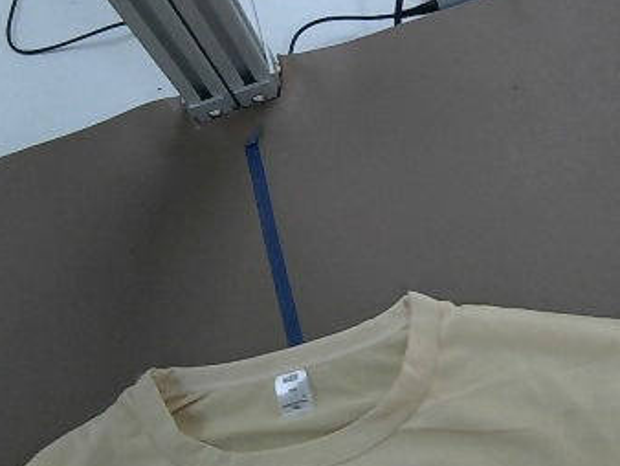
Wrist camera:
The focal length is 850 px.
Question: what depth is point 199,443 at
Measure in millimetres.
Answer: around 531 millimetres

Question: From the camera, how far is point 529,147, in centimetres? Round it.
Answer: around 55 centimetres

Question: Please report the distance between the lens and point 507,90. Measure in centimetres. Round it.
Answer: around 57 centimetres

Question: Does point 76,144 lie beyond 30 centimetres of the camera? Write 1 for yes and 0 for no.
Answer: 1

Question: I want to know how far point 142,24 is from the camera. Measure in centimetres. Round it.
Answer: around 51 centimetres

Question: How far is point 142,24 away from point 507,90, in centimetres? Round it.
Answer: around 24 centimetres

